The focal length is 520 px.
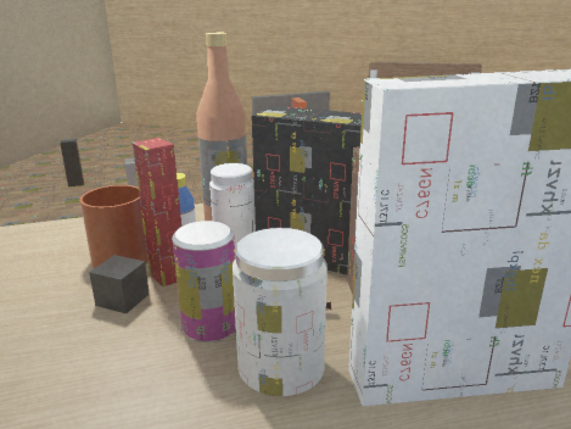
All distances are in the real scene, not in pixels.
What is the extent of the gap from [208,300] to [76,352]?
0.160m

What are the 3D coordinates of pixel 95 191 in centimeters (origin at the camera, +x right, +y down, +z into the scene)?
(-27.6, -3.3, 73.3)

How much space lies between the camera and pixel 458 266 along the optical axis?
0.435 meters

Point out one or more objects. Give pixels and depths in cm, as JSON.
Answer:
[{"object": "can", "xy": [205, 279], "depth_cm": 53.2}, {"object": "bottle", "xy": [219, 118], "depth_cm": 76.3}, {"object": "jar", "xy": [280, 310], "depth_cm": 44.7}]

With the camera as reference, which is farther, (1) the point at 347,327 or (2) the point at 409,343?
(1) the point at 347,327

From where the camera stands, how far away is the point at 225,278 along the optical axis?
54.4 centimetres

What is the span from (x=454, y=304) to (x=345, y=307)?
199 millimetres

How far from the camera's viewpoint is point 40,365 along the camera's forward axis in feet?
1.746

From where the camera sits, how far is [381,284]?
43.1cm

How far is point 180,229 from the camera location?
55.3 cm

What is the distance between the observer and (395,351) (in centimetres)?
46.1

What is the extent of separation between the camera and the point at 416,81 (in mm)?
397

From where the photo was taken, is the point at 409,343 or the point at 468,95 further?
the point at 409,343

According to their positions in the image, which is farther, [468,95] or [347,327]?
[347,327]

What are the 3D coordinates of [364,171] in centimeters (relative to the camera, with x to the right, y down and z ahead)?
(6.4, -3.5, 42.6)

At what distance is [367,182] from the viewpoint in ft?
1.381

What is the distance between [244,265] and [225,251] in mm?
88

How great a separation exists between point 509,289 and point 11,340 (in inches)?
20.60
